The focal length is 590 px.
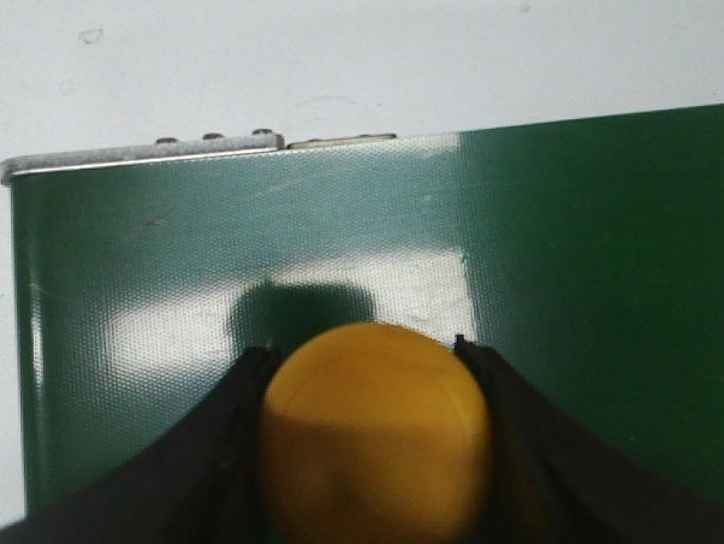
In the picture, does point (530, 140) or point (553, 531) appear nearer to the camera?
point (553, 531)

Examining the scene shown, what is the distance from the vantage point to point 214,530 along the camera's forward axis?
79 mm

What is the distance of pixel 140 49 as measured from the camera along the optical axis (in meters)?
0.241

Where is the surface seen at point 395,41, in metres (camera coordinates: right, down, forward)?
(0.014, -0.098, 0.248)

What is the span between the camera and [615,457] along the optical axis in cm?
8.0

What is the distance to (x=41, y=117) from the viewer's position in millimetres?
236

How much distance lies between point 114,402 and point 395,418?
0.099 m

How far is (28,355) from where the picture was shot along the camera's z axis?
164 mm

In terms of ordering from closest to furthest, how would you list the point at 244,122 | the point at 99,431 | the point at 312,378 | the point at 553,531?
the point at 553,531 < the point at 312,378 < the point at 99,431 < the point at 244,122

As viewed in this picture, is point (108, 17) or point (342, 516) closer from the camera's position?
point (342, 516)

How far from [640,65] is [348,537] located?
0.786ft

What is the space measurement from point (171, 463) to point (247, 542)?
0.080ft

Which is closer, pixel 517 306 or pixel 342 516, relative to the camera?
pixel 342 516

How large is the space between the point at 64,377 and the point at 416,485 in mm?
113

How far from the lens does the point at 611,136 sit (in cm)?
17.5

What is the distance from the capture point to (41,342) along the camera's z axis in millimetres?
164

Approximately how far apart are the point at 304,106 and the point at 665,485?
204mm

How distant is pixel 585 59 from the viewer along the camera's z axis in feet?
0.827

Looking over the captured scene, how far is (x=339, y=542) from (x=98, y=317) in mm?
103

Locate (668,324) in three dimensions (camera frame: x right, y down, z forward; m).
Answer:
(0.088, 0.015, 0.172)

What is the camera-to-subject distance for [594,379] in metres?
0.170

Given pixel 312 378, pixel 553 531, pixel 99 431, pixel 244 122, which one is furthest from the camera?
pixel 244 122

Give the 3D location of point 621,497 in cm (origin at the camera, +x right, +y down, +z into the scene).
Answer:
(3.0, 2.6, 7.0)
